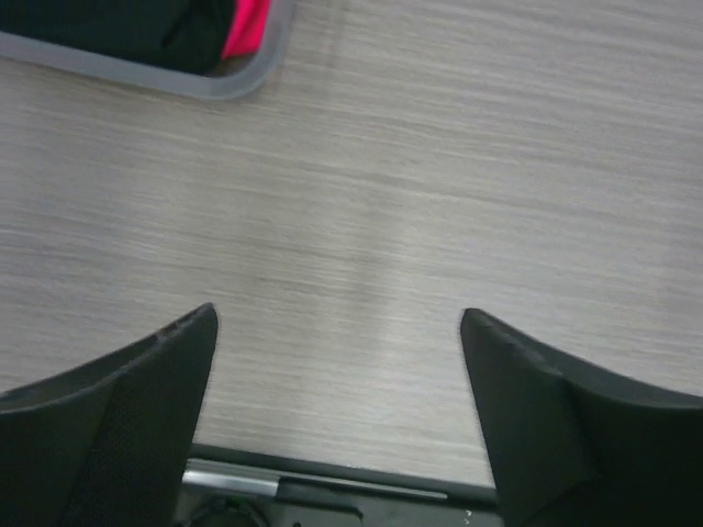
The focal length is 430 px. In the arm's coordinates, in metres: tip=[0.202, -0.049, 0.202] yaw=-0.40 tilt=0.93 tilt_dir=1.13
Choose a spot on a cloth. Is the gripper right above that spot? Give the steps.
Cloth: pixel (179, 35)
Going straight down, the gripper lands at: (331, 300)
Gap right in the picture ≈ -0.095 m
Gap up in the picture ≈ 0.163 m
Picture right, in the arm's axes = (cos(yaw), sin(yaw)) = (cos(-0.40), sin(-0.40)) = (0.921, -0.389)
Picture up, in the arm's axes = (-sin(yaw), cos(yaw)) = (0.389, 0.921)
Move = gap right × picture right + gap up × picture up = -0.095 × (0.921, -0.389) + 0.163 × (0.389, 0.921) = (-0.024, 0.187) m
Goal = tip + move = (0.202, -0.049) + (-0.024, 0.187) = (0.178, 0.138) m
Length of the move = √((-0.024)² + 0.187²) = 0.189 m
Lined up (within 0.02 m)? 0.189 ≥ 0.02, so no
